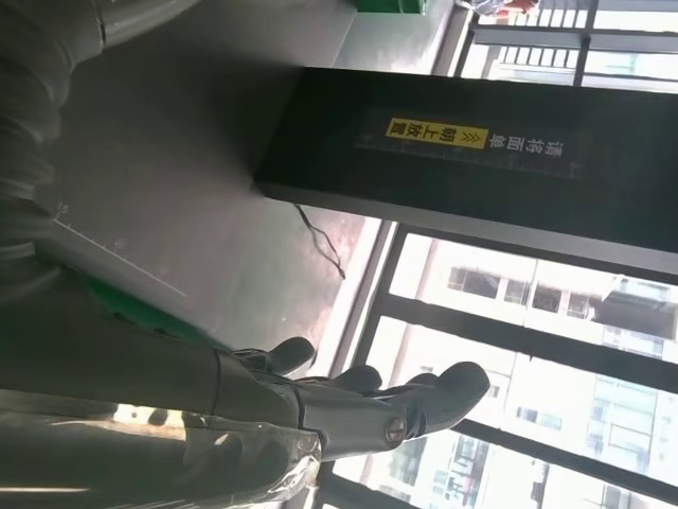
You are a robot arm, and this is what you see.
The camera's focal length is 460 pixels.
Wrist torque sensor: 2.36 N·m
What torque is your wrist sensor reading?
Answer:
2.36 N·m
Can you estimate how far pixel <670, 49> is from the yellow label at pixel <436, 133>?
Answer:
Around 3.639 meters.
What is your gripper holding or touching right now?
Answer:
My hand appears to be touching or holding a shiny, clear plastic-like item along its edge.
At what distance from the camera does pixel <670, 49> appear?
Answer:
Around 2.998 meters.
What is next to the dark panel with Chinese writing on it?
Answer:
Large windows with dark frames are next to the panel.
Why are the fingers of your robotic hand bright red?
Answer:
They aren't red; the fingers of my hand are dark grey or black.
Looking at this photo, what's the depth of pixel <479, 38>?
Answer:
Around 3.705 meters.
